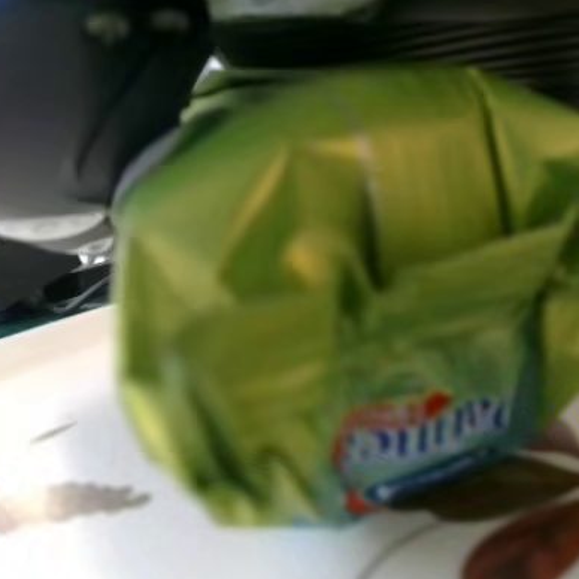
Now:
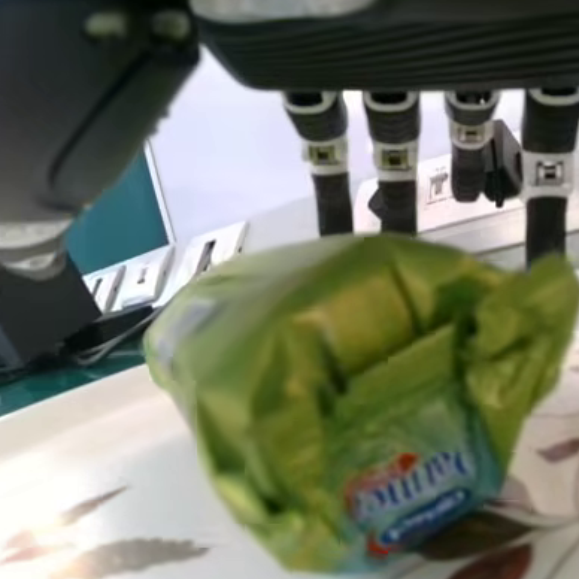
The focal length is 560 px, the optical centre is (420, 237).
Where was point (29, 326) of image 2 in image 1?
[6, 272]
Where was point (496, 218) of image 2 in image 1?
hidden
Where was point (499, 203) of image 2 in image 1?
hidden
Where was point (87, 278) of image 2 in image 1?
hidden
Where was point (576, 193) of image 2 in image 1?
out of view
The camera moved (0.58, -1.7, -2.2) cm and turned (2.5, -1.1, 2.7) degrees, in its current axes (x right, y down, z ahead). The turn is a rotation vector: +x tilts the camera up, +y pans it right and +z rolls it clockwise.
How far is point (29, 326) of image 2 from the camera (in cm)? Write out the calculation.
Match in image 1: (6, 272)
Lens distortion: too large to triangulate
Depth ~ 48.5 cm
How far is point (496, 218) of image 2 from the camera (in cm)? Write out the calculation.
Match in image 1: hidden, so can't triangulate
Depth ~ 46.6 cm
